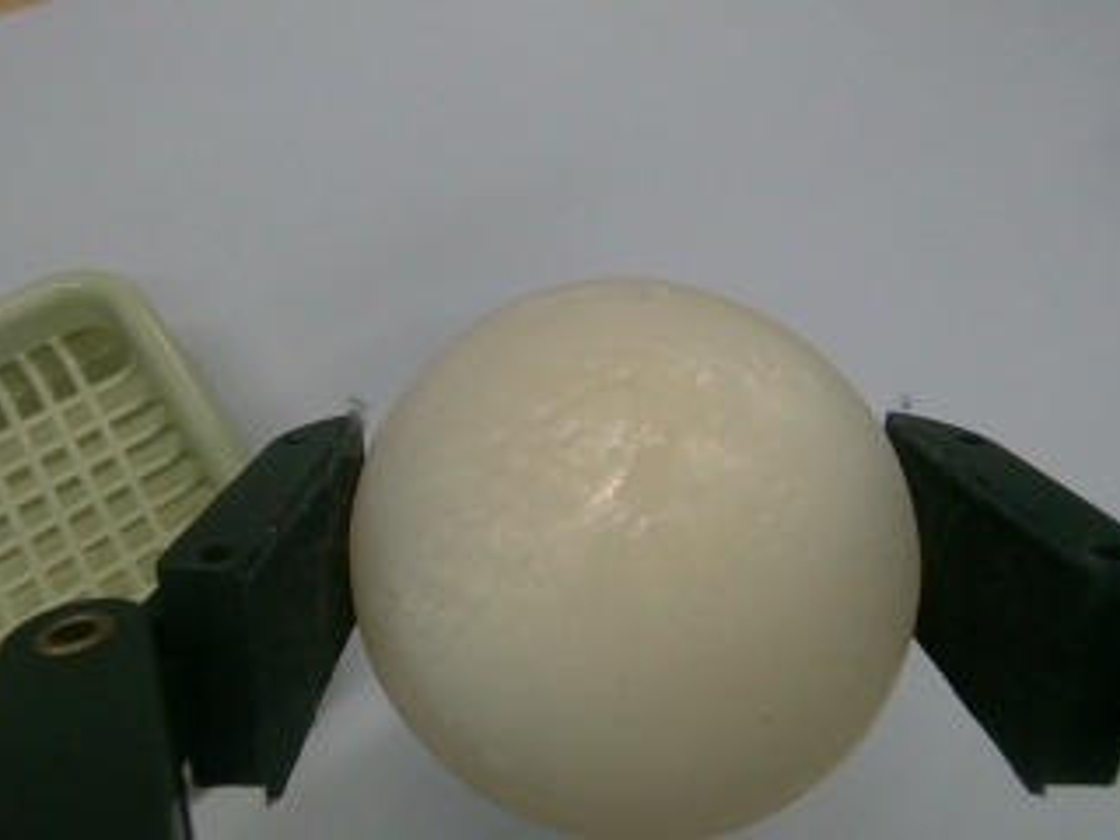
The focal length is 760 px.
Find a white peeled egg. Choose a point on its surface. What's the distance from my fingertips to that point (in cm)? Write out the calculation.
Where the fingertips would meet: pixel (611, 463), depth ≈ 11.2 cm
White peeled egg: pixel (638, 537), depth ≈ 7.4 cm
Forward = object depth − fingertip depth = 7.4 − 11.2 = -3.8 cm
Right of the fingertips ≈ -0.1 cm
Down from the fingertips ≈ 0.5 cm
Straight-line distance = √(forward² + right² + down²) = √((-3.8)² + (-0.1)² + 0.5²) = 3.8 cm
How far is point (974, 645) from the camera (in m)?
0.08
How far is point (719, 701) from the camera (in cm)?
7.1
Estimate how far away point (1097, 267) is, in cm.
25.2
